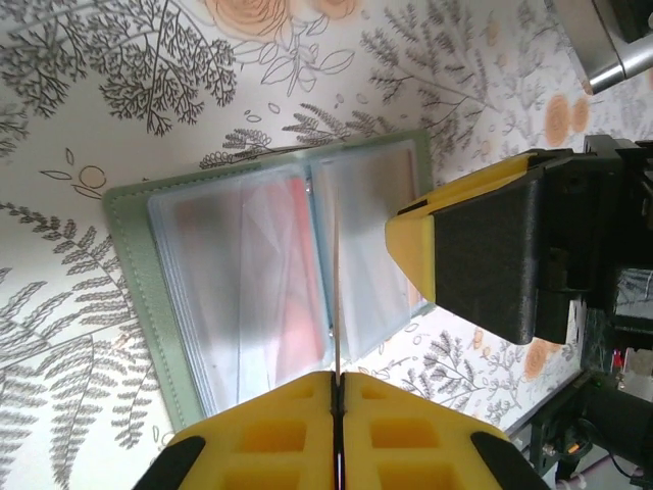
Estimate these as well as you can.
[request] quick check: the sage-green folding card holder at (126, 203) left or right of the tool tip
Answer in a sentence.
[reply] I'm going with left.
[request] How far ahead of your fingertips is the sage-green folding card holder at (126, 203), counting only the way the gripper faces? Report lengths in cm. Tell me briefly.
[reply] Looks like 5.7 centimetres.
[request] What vertical jog, in the end effector's frame, puts the fingertips in line with the sage-green folding card holder at (126, 203)? Report lengths in cm. Answer in a sentence.
[reply] Nudge it 2.6 centimetres up.
